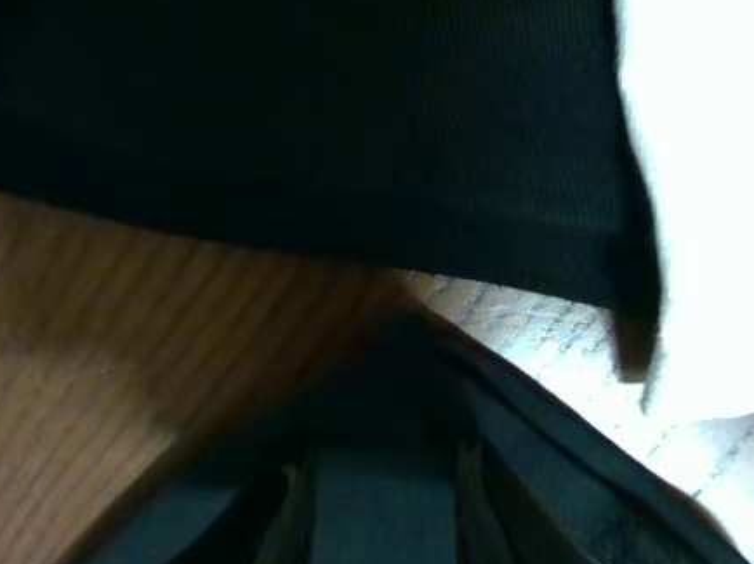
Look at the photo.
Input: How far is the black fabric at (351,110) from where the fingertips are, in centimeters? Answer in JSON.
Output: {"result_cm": 6.0}
